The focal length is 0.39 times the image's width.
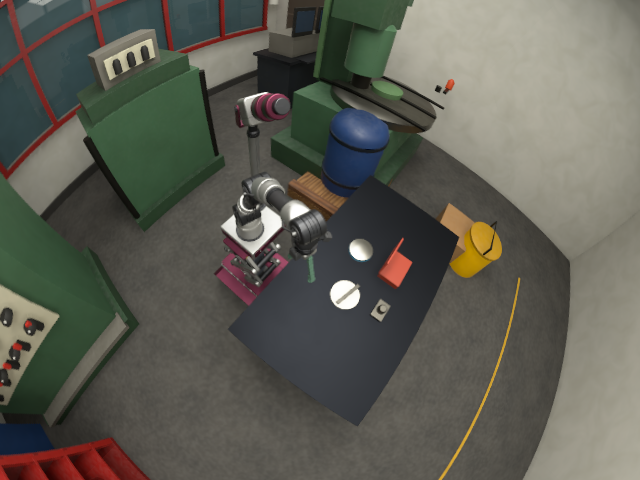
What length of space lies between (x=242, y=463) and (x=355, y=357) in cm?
147.0

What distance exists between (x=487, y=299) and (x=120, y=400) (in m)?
4.088

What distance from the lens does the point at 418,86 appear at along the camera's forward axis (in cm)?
320.4

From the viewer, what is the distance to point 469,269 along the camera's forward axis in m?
2.375

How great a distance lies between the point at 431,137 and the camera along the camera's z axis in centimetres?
372.4

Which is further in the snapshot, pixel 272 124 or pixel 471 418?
pixel 272 124

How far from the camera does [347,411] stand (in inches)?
44.12

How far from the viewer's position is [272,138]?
9.060 feet

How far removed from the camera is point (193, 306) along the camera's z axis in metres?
2.008

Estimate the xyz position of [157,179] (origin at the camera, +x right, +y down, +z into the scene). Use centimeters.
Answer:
(-169.9, -63.2, 213.6)

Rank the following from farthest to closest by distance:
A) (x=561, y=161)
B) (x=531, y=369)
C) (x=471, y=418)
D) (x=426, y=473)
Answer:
1. (x=561, y=161)
2. (x=531, y=369)
3. (x=471, y=418)
4. (x=426, y=473)

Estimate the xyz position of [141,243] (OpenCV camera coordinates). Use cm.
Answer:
(-195.6, 3.8, 221.0)

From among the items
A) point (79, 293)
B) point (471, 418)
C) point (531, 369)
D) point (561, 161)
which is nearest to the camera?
point (79, 293)

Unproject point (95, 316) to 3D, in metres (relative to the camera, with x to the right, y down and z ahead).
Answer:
(-1.836, 0.626, 1.351)

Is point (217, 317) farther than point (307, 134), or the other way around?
point (307, 134)

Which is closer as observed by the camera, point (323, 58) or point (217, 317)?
point (217, 317)

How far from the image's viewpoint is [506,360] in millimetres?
2068

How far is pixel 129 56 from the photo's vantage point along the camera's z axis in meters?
1.112

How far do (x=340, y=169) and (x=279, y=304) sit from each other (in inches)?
56.95

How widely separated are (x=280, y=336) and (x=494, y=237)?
2404 mm

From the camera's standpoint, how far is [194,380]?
1.686 metres

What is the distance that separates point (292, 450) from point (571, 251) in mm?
5422

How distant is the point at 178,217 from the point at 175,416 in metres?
2.039
